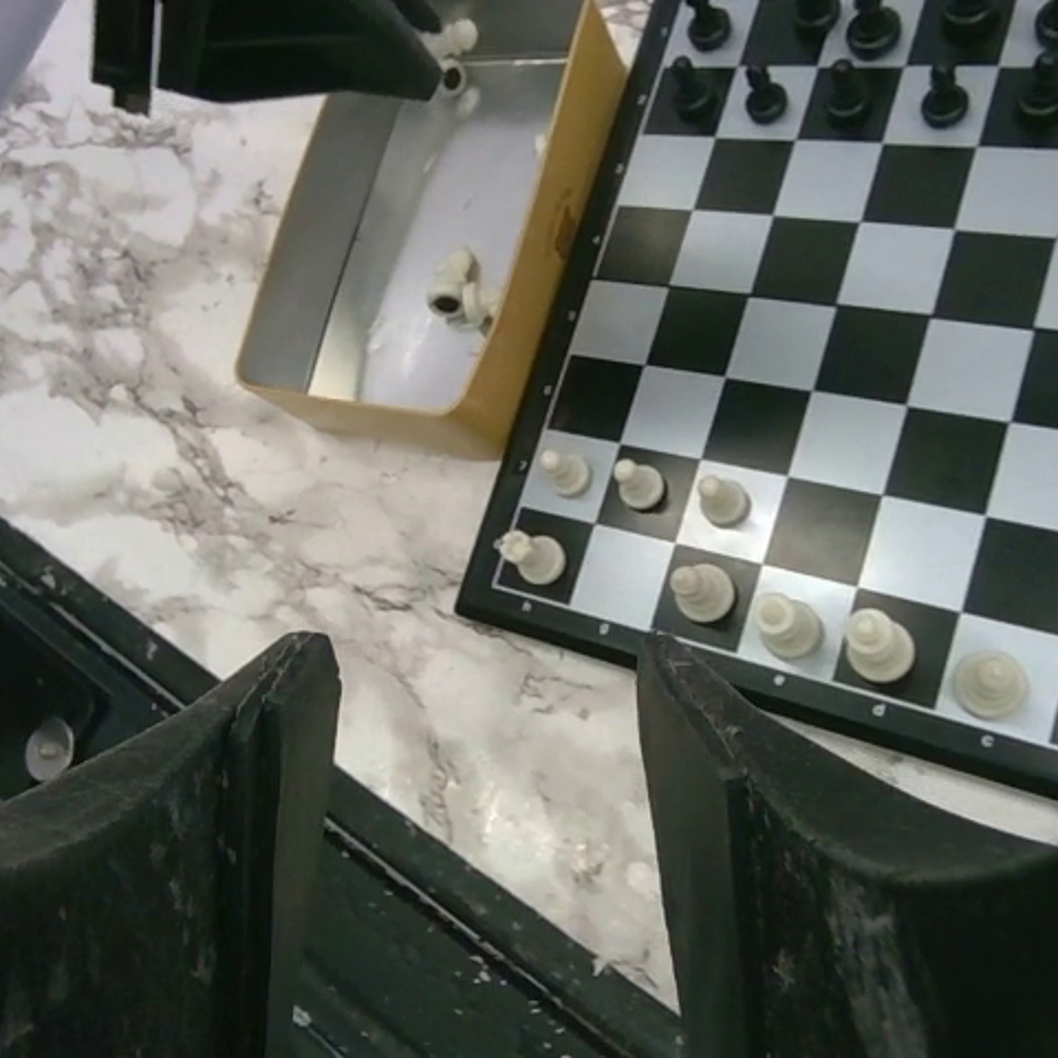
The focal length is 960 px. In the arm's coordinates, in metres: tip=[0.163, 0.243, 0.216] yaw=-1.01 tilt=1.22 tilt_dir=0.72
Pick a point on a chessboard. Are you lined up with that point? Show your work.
Chessboard: pixel (981, 417)
Going straight down, the gripper lands at: (742, 753)
Gap right in the image ≈ 0.087 m
Gap up in the image ≈ 0.100 m
Image right, in the arm's axes = (cos(yaw), sin(yaw)) = (cos(-1.01), sin(-1.01)) = (0.532, -0.847)
Image up, in the arm's axes = (-sin(yaw), cos(yaw)) = (0.847, 0.532)
Move = gap right × image right + gap up × image up = 0.087 × (0.532, -0.847) + 0.100 × (0.847, 0.532) = (0.131, -0.020) m
Goal = tip + move = (0.163, 0.243) + (0.131, -0.020) = (0.294, 0.223) m
Length of the move = √(0.131² + (-0.020)²) = 0.133 m
Lined up (within 0.02 m)? 0.133 ≥ 0.02, so no
